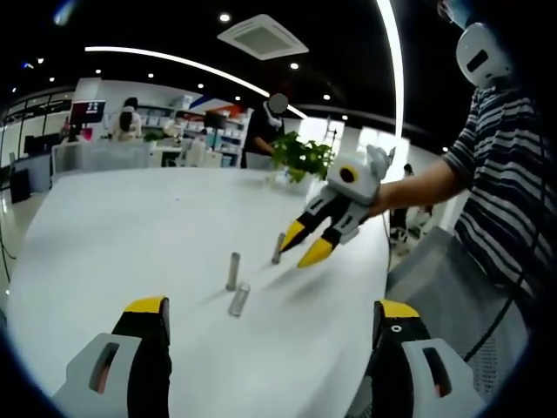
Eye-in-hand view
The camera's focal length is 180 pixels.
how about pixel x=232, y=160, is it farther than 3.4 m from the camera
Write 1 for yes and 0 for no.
1
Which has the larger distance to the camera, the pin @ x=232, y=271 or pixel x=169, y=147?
Farther: pixel x=169, y=147
